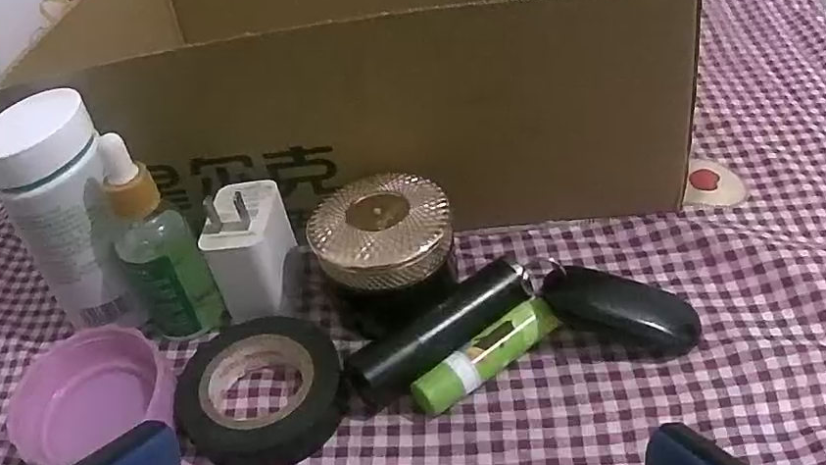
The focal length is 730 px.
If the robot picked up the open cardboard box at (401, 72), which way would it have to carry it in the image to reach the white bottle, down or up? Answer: down
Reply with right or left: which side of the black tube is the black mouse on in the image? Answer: right
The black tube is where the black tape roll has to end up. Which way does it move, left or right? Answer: right
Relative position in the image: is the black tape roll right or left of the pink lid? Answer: right
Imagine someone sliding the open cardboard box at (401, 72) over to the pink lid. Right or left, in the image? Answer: left
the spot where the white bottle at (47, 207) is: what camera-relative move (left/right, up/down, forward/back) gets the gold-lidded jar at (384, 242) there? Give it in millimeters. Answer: left: 138 mm, then up: 15 mm, then back: 3 mm
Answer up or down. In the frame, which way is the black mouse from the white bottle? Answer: down
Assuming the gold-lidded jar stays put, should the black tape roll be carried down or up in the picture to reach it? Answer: up
